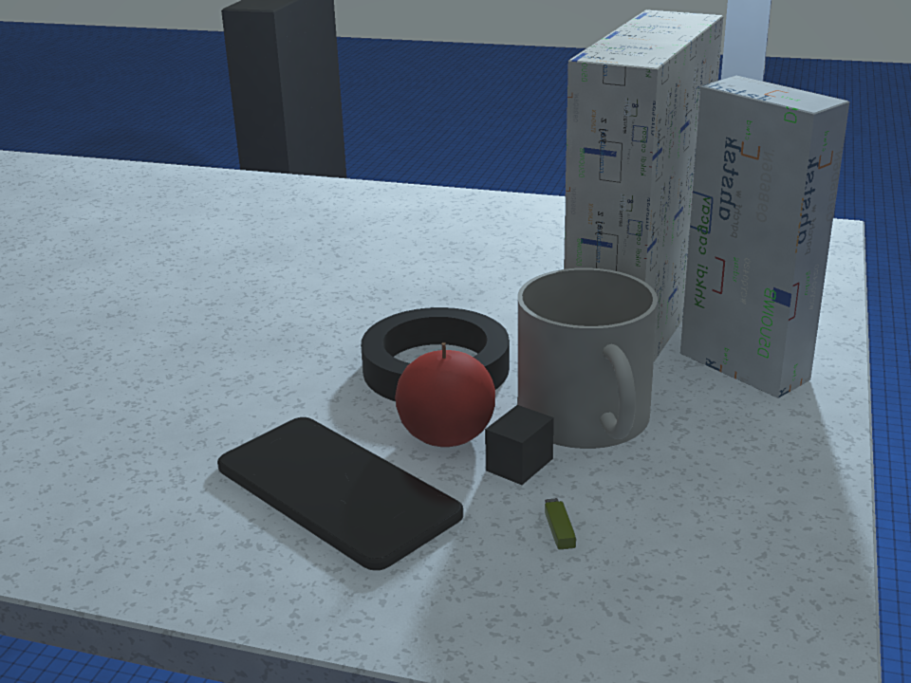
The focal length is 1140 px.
Camera distance of the mug @ (x=587, y=357) (millimetres)?
710 millimetres
When you look at this photo, can you tell me which of the two, the spot at pixel (x=73, y=181) or the box @ (x=638, y=151), is positioned farther away from the camera that took it?
The spot at pixel (x=73, y=181)
Along the viewing direction, how far away is the plug @ (x=560, y=524) (millimetres)?
658 millimetres
